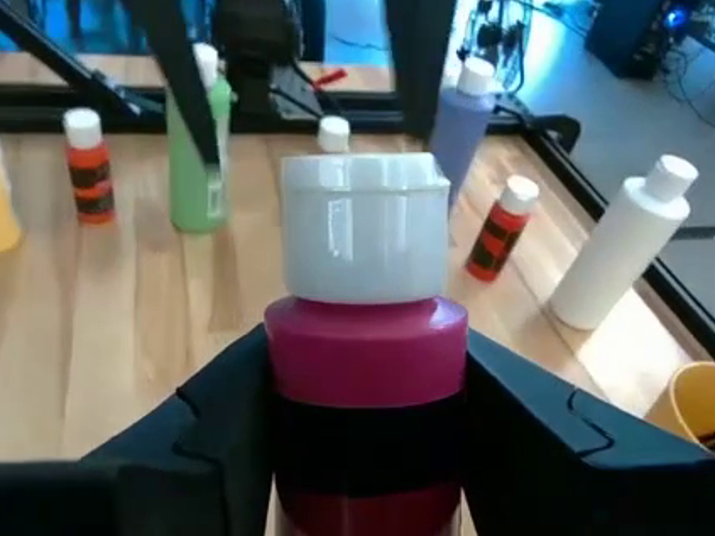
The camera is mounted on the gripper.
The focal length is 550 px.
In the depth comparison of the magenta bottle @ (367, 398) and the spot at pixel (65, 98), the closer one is the magenta bottle @ (367, 398).
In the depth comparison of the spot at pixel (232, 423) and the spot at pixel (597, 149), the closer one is the spot at pixel (232, 423).
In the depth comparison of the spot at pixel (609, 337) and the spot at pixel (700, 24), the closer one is the spot at pixel (609, 337).
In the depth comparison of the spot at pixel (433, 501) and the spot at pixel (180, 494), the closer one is the spot at pixel (180, 494).
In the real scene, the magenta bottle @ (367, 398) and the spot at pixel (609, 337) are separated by 481 mm, point to point.
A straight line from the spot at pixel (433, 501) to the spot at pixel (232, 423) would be 37 mm long.
